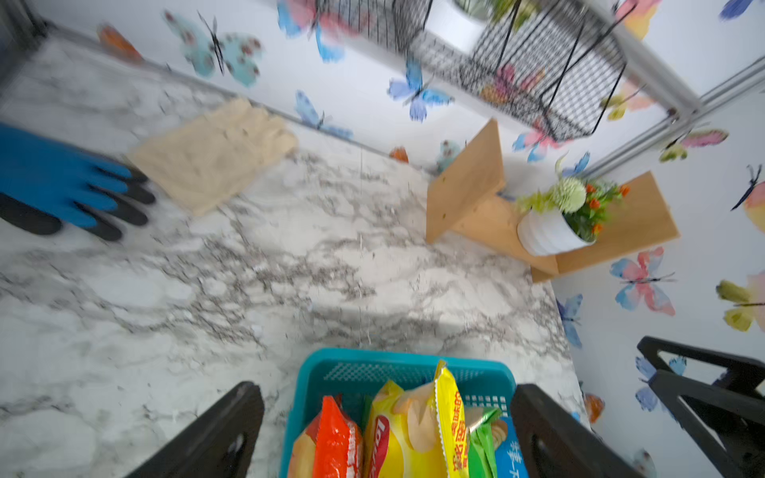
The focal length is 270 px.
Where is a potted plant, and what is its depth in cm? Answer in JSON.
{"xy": [561, 226], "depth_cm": 54.8}
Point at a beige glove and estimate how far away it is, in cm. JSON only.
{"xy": [203, 161], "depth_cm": 44.2}
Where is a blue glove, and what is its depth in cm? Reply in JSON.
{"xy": [83, 188], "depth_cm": 34.8}
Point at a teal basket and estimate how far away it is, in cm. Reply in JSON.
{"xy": [338, 371], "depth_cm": 36.9}
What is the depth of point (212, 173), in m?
0.443
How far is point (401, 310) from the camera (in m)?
0.513
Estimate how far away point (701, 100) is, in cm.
57.6
